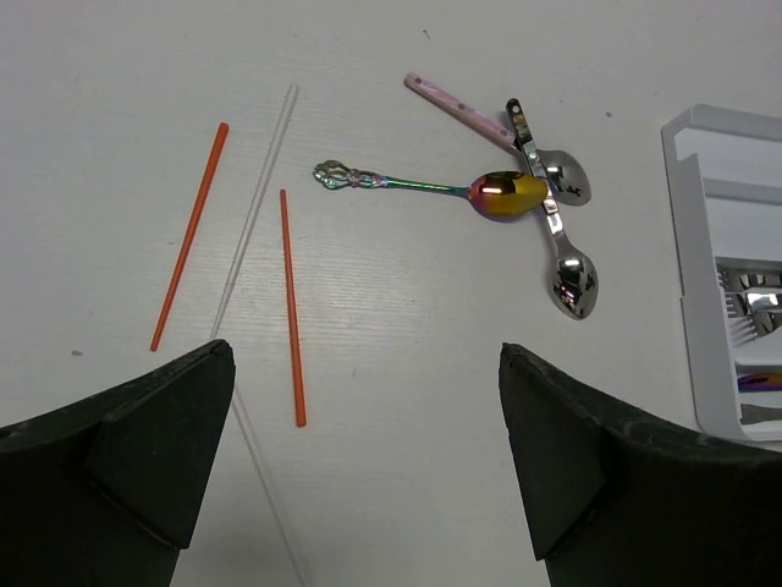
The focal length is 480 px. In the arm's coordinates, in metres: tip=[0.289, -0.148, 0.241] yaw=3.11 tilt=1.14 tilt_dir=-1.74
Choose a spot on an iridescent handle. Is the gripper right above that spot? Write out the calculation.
Iridescent handle: pixel (332, 174)
Spot straight below the gripper: (292, 387)
Gap right in the image ≈ 0.025 m
Gap up in the image ≈ 0.177 m
Image right, in the arm's axes = (cos(yaw), sin(yaw)) = (cos(3.11), sin(3.11)) = (-1.000, 0.032)
Image up, in the arm's axes = (-sin(yaw), cos(yaw)) = (-0.032, -1.000)
Move = gap right × image right + gap up × image up = 0.025 × (-1.000, 0.032) + 0.177 × (-0.032, -1.000) = (-0.031, -0.176) m
New position = tip + move = (0.289, -0.148) + (-0.031, -0.176) = (0.258, -0.324) m
Length of the move = √((-0.031)² + (-0.176)²) = 0.179 m
Lined up (within 0.02 m)? 0.179 ≥ 0.02, so no
